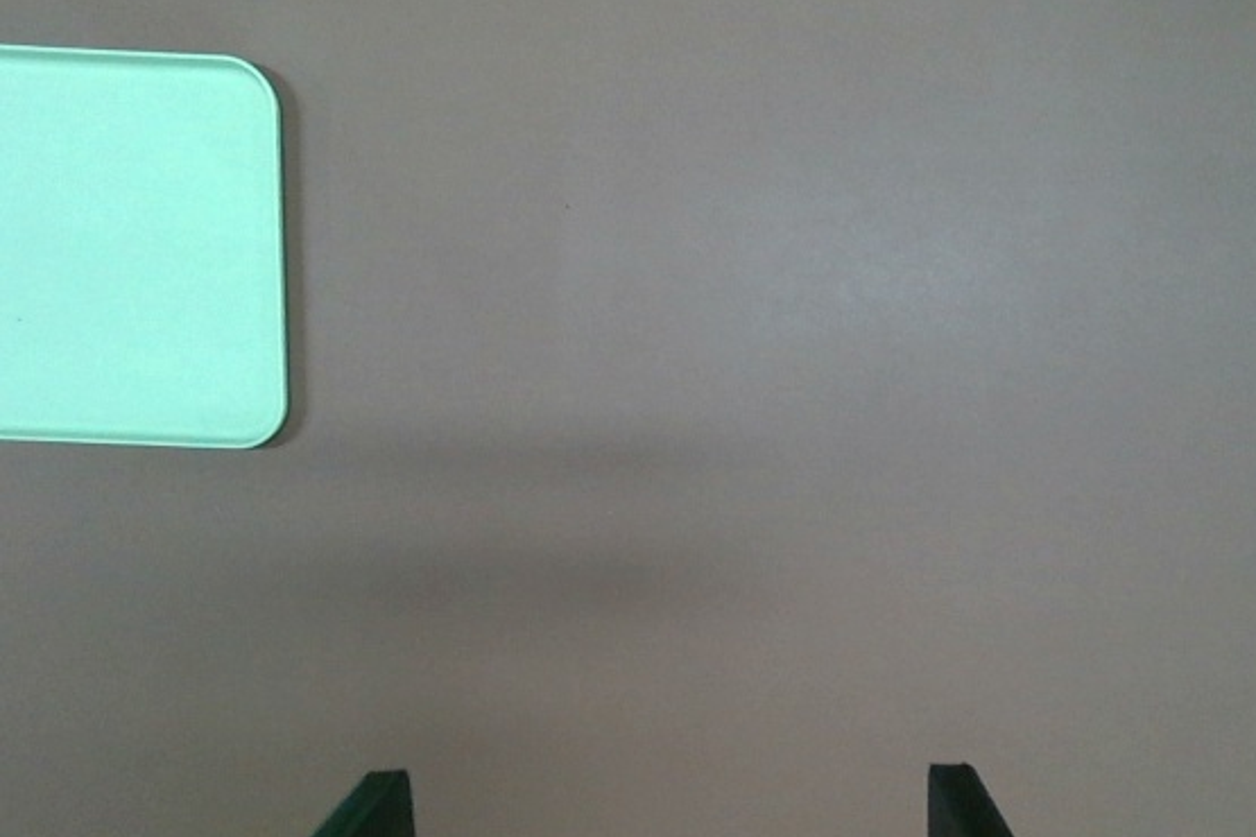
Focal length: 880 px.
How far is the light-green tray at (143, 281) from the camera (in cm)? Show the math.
True span ~ 26.6 cm
Edge pixels: (143, 53), (143, 442)
Span in the image = 442 - 53 = 389 px
Depth = focal length * true span / span in the image = 880 * 26.6 / 389 = 60.2 cm
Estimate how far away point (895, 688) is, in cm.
65.2
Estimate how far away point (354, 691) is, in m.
0.653
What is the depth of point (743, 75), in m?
0.591
